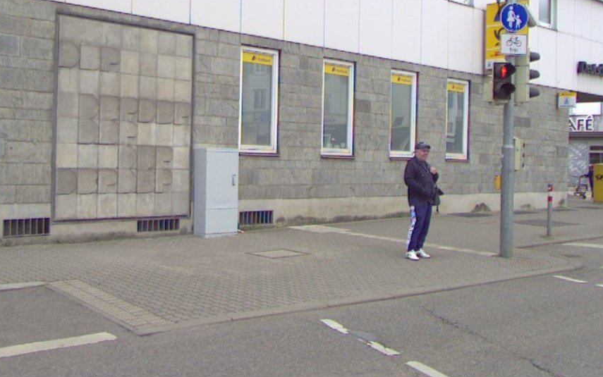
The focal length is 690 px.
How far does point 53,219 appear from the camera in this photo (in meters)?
9.99

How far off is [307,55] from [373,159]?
2.99 metres

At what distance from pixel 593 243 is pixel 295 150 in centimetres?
526

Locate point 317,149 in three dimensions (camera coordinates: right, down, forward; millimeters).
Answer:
(296, -766, 14457)

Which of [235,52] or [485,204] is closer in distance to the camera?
[235,52]

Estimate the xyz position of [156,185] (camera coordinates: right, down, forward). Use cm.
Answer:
(-241, -4, 1141)

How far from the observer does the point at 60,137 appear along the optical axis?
32.8ft

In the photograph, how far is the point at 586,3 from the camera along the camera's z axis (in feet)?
77.7

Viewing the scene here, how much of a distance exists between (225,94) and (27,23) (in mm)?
4023

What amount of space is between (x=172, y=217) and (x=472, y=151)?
9.70m

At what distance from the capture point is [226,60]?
489 inches

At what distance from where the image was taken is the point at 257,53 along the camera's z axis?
13.2 m

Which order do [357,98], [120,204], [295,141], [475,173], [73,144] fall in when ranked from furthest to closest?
[475,173] → [357,98] → [295,141] → [120,204] → [73,144]

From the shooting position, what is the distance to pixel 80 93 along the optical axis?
33.3ft

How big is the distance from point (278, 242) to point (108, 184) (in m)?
2.80

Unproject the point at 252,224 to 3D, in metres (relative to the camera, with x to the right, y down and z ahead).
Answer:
(-0.92, 0.63, 12.78)

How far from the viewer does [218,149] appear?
12008mm

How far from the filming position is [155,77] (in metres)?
11.3

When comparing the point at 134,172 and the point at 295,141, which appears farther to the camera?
the point at 295,141

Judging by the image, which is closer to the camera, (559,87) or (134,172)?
(134,172)

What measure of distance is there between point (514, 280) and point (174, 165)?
216 inches

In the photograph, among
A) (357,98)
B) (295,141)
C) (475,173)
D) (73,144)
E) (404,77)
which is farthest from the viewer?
(475,173)

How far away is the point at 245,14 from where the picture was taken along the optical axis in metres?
12.7
